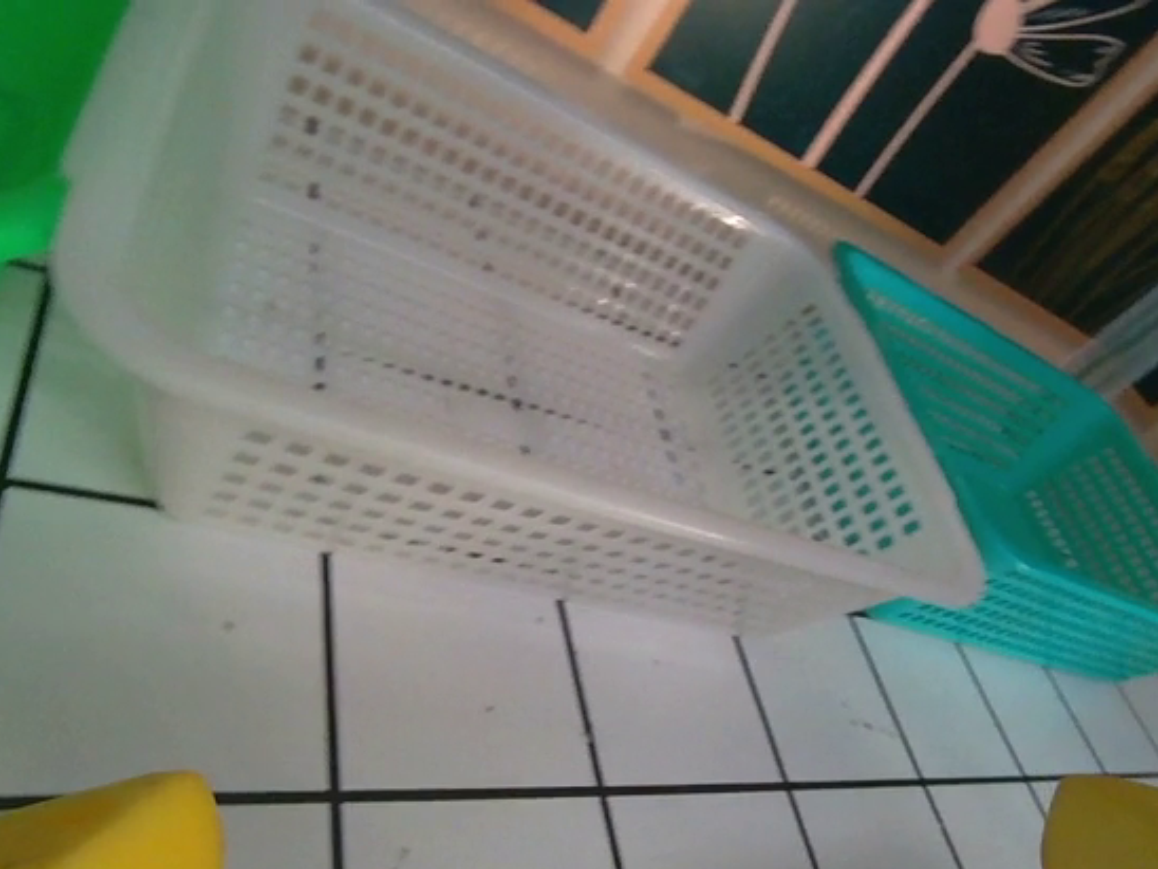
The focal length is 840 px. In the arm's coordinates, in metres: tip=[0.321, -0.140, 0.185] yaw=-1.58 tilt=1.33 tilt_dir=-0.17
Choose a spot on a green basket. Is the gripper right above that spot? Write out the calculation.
Green basket: pixel (22, 58)
Spot straight below the gripper: below the image
Offset right in the image ≈ -0.203 m
Offset up in the image ≈ 0.333 m
Image right, in the arm's axes = (cos(yaw), sin(yaw)) = (cos(-1.58), sin(-1.58)) = (-0.009, -1.000)
Image up, in the arm's axes = (-sin(yaw), cos(yaw)) = (1.000, -0.009)
Move = offset right × image right + offset up × image up = -0.203 × (-0.009, -1.000) + 0.333 × (1.000, -0.009) = (0.335, 0.200) m
Target = tip + move = (0.321, -0.140) + (0.335, 0.200) = (0.656, 0.060) m
Distance to move = √(0.335² + 0.200²) = 0.390 m
Lined up (within 0.02 m)? 0.390 ≥ 0.02, so no
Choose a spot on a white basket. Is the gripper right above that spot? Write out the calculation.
White basket: pixel (432, 316)
Spot straight below the gripper: below the image
Offset right in the image ≈ -0.011 m
Offset up in the image ≈ 0.327 m
Image right, in the arm's axes = (cos(yaw), sin(yaw)) = (cos(-1.58), sin(-1.58)) = (-0.009, -1.000)
Image up, in the arm's axes = (-sin(yaw), cos(yaw)) = (1.000, -0.009)
Move = offset right × image right + offset up × image up = -0.011 × (-0.009, -1.000) + 0.327 × (1.000, -0.009) = (0.327, 0.008) m
Target = tip + move = (0.321, -0.140) + (0.327, 0.008) = (0.648, -0.132) m
Distance to move = √(0.327² + 0.008²) = 0.327 m
Lined up (within 0.02 m)? 0.327 ≥ 0.02, so no
